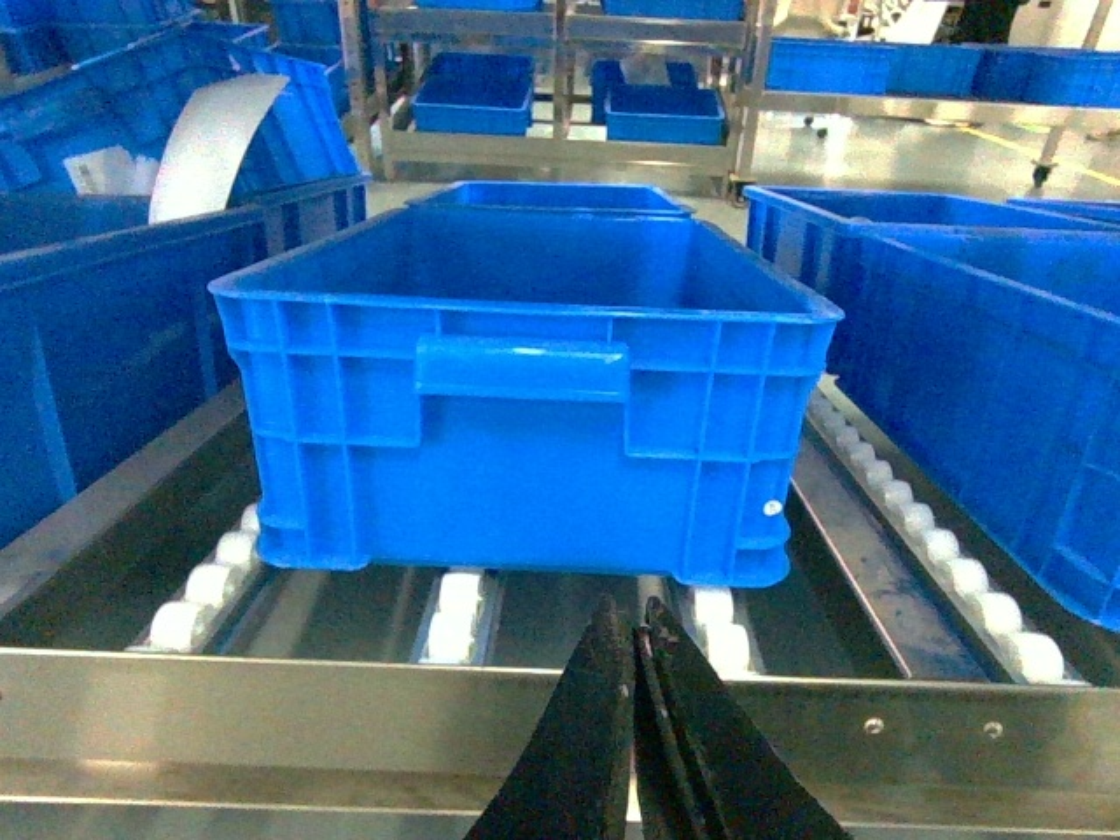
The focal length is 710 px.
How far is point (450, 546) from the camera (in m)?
0.403
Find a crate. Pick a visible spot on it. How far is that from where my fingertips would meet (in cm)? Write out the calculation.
Where the fingertips would meet: at (636, 595), depth: about 10.0 cm
Crate: at (527, 403), depth: about 36.1 cm
Ahead = object depth - fingertip depth = 36.1 - 10.0 = 26.1 cm
Right of the fingertips: about -3.3 cm
Down from the fingertips: about -3.9 cm
Distance = sqrt(ahead^2 + right^2 + down^2) = sqrt(26.1^2 + (-3.3)^2 + (-3.9)^2) = 26.6 cm
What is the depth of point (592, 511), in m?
0.391
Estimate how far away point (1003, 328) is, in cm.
46.3
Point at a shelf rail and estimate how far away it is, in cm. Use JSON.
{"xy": [265, 709], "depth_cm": 32.3}
